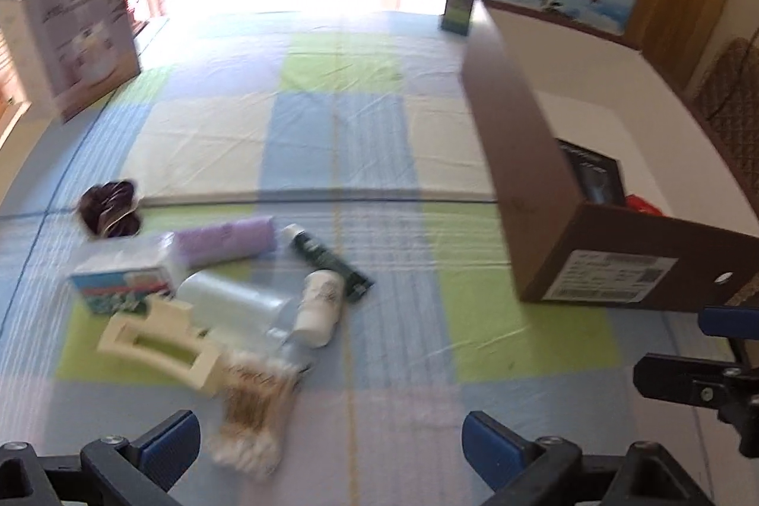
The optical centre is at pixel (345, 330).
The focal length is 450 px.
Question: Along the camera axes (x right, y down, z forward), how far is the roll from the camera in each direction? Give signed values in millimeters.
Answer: (-81, -54, 328)

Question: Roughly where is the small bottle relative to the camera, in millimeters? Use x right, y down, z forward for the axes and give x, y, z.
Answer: (-10, -2, 296)

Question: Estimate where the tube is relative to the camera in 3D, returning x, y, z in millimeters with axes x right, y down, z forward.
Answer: (-1, -34, 335)

